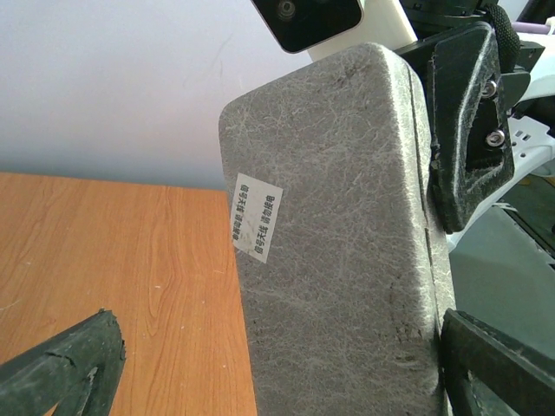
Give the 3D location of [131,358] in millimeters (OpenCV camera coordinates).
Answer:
(-171, 178, 402)

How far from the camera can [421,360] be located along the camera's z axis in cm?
8.5

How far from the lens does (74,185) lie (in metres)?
0.606

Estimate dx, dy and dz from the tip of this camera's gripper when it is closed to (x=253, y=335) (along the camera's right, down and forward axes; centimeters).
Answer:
(-0.9, 0.9, 2.3)

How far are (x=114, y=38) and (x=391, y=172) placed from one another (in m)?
0.589

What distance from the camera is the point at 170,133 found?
0.644m

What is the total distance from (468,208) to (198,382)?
1.269 feet

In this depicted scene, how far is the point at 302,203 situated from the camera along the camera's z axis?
10.3 centimetres

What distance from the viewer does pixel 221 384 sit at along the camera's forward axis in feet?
1.321

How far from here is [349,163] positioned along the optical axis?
93 mm

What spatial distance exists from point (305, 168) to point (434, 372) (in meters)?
0.064

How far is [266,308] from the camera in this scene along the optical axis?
0.114 m

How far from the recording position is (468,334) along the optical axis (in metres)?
0.078

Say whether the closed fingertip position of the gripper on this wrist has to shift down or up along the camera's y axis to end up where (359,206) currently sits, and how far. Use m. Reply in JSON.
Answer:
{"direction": "up", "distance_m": 0.035}

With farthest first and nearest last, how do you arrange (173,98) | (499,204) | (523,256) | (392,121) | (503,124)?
1. (499,204)
2. (523,256)
3. (173,98)
4. (503,124)
5. (392,121)

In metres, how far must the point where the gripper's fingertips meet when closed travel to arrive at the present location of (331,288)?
0.020

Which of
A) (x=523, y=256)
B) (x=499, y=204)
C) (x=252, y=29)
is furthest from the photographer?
(x=499, y=204)

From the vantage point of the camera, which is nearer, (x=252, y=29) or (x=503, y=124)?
(x=503, y=124)

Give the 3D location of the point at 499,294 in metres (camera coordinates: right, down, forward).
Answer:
(0.432, 0.163, 0.643)

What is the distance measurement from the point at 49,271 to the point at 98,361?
0.469 meters

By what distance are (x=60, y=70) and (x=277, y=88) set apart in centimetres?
59.6

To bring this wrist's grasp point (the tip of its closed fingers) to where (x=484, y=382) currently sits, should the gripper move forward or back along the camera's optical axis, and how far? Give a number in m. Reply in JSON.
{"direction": "back", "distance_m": 0.022}

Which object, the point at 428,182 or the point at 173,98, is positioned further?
the point at 173,98

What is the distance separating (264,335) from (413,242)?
60mm

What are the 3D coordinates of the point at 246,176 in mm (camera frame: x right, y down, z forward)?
(-9, -11, 114)

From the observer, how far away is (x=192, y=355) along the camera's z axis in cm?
42.1

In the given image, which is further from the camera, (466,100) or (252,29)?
(252,29)
